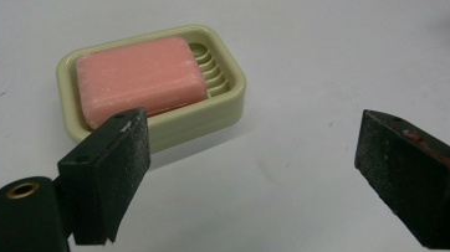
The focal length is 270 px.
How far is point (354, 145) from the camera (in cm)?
21.0
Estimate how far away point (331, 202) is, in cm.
18.1
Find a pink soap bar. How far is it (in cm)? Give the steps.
Pixel: (144, 73)
Opposite edges: (80, 93), (198, 67)
Span in pixels = sqrt((198 - 80)^2 + (93 - 67)^2) = 121 px
Real span: about 7.4 cm
Depth = focal length * real span / span in pixels = 270 * 7.4 / 121 = 16.5 cm
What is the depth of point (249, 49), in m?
0.262
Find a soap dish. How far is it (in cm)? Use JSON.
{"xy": [187, 123], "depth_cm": 18.1}
